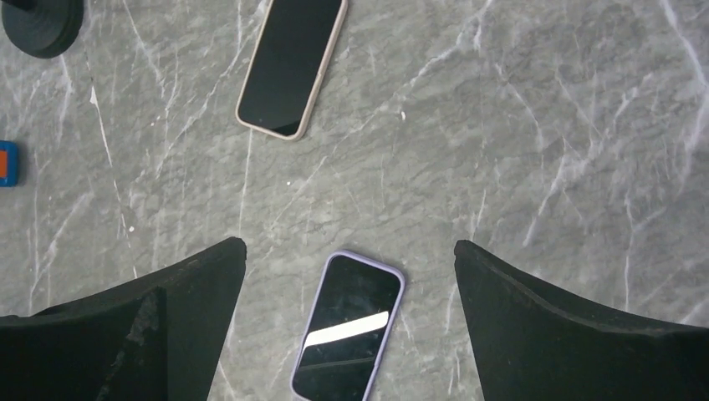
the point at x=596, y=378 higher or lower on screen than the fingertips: Lower.
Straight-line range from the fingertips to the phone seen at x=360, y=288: 19.5 cm.
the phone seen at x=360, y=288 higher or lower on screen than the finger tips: Lower.
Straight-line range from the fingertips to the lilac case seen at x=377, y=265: 18.7 cm.
